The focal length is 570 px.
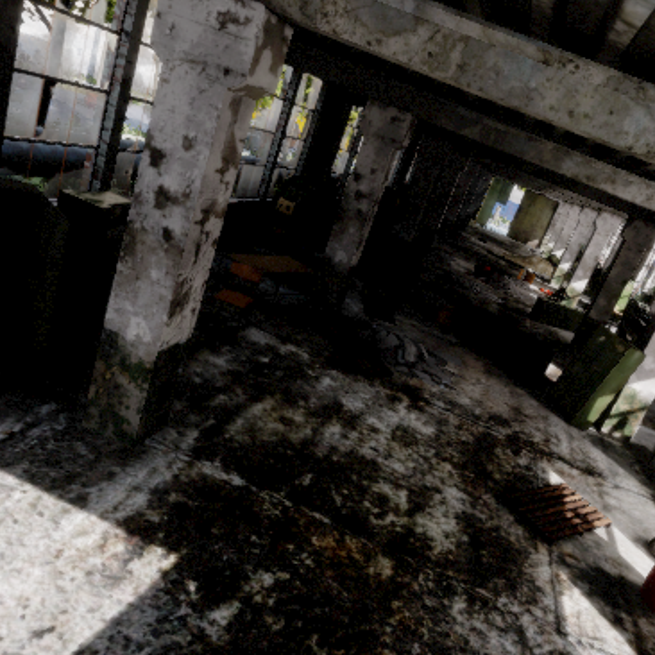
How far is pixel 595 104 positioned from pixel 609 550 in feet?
17.0

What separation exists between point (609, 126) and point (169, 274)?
3627 mm

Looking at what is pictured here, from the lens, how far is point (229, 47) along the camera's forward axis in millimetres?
4450

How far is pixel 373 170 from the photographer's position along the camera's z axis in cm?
1025

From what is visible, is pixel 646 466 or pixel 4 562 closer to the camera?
pixel 4 562

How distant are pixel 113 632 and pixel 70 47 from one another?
39231mm

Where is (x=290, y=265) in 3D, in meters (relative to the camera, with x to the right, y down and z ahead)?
(-0.56, -1.08, 10.39)

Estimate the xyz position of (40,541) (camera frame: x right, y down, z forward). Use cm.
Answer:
(-199, 153, 434)

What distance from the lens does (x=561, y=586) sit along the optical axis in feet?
18.1

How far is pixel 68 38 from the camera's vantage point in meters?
35.6

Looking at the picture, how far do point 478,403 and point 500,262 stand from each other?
65.6 feet

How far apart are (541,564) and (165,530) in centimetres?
378

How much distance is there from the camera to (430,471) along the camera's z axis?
684 cm

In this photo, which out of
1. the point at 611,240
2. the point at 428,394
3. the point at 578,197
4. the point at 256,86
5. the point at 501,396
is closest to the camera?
the point at 256,86

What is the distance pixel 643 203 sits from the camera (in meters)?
9.00

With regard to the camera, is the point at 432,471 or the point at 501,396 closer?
the point at 432,471

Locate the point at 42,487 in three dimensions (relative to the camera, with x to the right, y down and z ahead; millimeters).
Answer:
(-2196, 1273, 4833)

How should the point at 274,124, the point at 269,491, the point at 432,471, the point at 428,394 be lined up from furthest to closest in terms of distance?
1. the point at 274,124
2. the point at 428,394
3. the point at 432,471
4. the point at 269,491

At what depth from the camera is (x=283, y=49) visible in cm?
479

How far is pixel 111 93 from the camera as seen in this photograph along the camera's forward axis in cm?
853

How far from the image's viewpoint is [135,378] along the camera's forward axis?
17.7 feet

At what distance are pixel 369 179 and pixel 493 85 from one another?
6385 millimetres

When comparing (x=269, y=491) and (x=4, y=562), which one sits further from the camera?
(x=269, y=491)
